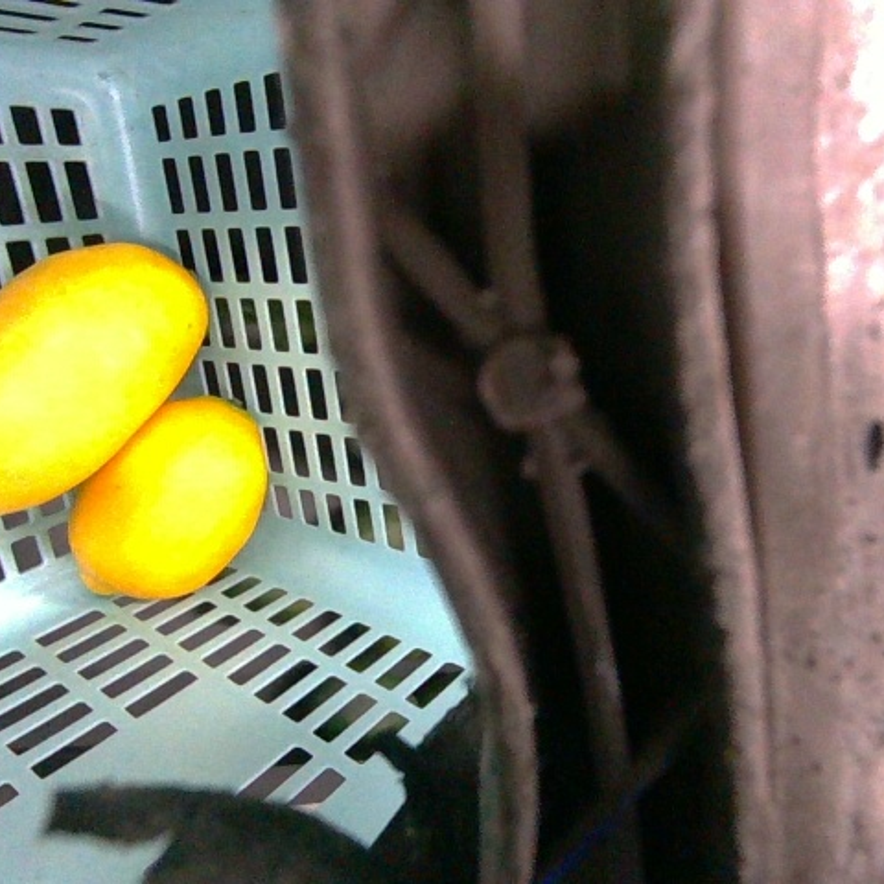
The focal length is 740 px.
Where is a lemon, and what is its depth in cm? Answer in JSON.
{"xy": [170, 500], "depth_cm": 26.8}
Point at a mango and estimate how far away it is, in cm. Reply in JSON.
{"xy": [56, 380], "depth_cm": 22.8}
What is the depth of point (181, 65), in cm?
25.8
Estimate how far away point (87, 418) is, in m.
0.238
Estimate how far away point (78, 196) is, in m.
0.271
